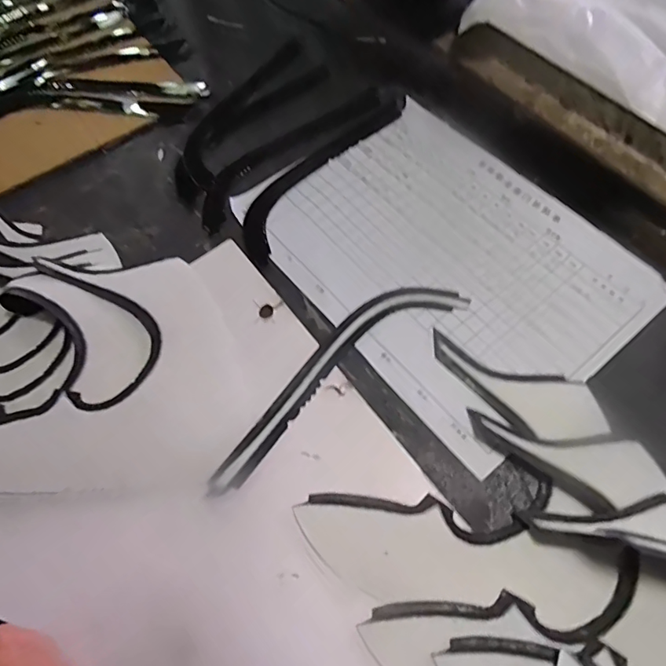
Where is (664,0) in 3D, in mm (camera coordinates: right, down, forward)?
(311, -313, 465)

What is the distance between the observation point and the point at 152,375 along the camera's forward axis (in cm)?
33.8

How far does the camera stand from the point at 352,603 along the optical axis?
27.9cm

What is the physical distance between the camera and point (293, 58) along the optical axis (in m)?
0.500

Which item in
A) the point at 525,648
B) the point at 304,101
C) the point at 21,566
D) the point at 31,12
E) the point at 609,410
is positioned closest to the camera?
the point at 525,648

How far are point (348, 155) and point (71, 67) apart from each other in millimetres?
316

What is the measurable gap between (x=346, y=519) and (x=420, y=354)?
0.398 ft

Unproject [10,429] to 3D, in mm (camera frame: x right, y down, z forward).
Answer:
(-210, 63, 323)

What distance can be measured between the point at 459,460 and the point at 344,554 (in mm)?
92

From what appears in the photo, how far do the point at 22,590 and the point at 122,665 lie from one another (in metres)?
0.075

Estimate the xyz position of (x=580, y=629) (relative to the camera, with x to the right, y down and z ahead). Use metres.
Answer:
(0.131, 0.157, 0.262)

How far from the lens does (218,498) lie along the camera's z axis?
12.09 inches

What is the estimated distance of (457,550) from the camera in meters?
0.286

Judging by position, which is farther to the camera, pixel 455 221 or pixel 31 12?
pixel 31 12

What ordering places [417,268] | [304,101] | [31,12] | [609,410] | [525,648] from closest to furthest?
1. [525,648]
2. [609,410]
3. [417,268]
4. [304,101]
5. [31,12]

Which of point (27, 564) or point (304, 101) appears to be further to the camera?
point (304, 101)

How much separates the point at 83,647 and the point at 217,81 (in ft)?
1.566

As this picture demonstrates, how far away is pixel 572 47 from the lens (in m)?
0.380

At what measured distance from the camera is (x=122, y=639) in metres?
0.277

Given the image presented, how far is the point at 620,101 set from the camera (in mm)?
375

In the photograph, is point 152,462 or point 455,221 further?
point 455,221

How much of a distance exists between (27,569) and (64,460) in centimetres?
6.4

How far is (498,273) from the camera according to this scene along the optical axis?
37.7 centimetres
